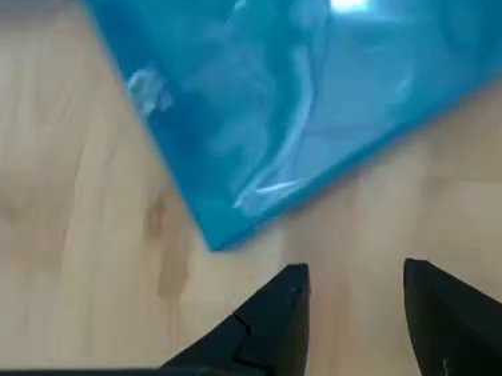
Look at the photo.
the blue case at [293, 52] L/R of the jaws: left
forward gap from the fingertips along the gripper's pointing direction to the blue case (centimeters): 7.8
the blue case height off gripper centerline, wrist view (centimeters; positive means up): 5.1
